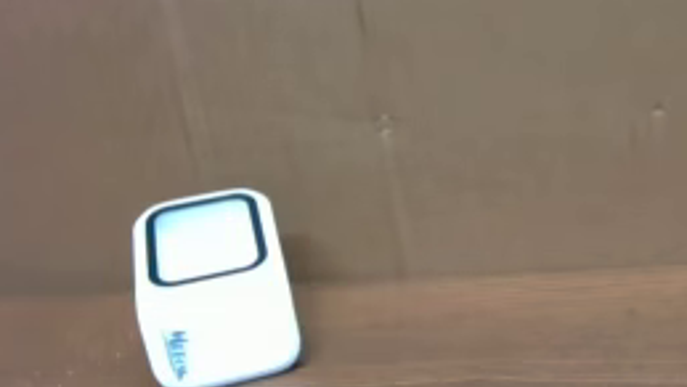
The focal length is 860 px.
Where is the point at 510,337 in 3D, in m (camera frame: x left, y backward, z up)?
(-0.106, -0.534, -0.091)

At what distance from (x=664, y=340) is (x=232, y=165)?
347 mm

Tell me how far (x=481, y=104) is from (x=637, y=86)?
0.108m

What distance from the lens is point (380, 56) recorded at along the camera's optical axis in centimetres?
61.1

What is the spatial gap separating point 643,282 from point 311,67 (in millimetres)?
276

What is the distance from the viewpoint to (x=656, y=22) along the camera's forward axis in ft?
1.782

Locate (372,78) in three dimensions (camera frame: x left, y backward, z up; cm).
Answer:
(-2.4, -61.8, 7.9)

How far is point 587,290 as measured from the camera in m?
0.581

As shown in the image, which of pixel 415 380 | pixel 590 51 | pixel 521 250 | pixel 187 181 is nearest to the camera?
pixel 415 380

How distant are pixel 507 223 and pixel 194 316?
0.758 ft

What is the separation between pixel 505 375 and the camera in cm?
49.2

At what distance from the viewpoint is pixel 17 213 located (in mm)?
754

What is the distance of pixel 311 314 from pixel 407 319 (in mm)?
76

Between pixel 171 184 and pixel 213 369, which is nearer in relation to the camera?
pixel 213 369

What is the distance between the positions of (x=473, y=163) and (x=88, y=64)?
290 millimetres

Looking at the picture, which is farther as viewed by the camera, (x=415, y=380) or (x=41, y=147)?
(x=41, y=147)

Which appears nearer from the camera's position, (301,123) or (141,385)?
(141,385)

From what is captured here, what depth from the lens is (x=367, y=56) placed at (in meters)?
0.614

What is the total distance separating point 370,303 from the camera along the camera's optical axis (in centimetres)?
62.3

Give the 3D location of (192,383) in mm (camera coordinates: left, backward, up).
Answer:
(89, -538, -116)

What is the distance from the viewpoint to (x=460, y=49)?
592 millimetres

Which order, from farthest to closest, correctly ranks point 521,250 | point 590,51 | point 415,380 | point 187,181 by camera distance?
point 187,181, point 521,250, point 590,51, point 415,380

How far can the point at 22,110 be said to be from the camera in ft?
2.354
